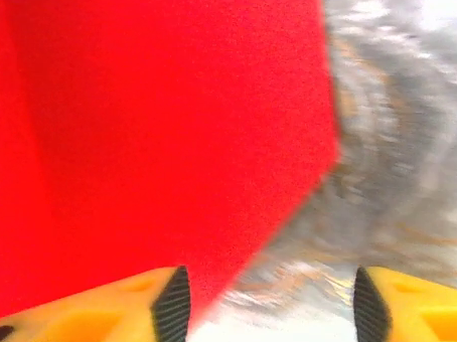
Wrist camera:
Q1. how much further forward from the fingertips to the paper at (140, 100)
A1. About 3 cm.

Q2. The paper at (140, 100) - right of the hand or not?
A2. No.

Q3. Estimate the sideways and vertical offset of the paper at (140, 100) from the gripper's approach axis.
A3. Left 4 cm and up 4 cm.

